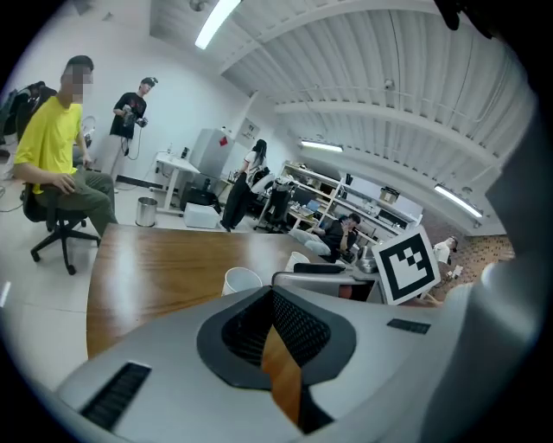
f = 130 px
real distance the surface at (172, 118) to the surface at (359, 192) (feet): 13
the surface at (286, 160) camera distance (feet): 13
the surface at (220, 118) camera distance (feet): 7
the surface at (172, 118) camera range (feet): 5
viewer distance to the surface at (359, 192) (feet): 9
